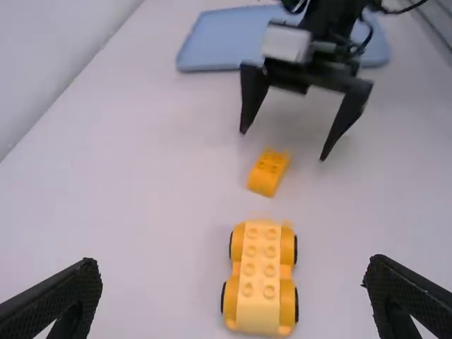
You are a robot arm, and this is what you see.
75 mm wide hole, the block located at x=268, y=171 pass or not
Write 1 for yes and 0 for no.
1

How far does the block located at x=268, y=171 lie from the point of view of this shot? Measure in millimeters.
The depth is 305 mm.

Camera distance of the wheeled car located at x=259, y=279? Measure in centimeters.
Its depth is about 21.1 cm.

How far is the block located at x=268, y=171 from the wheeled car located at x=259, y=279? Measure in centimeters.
Roughly 12.7 cm.

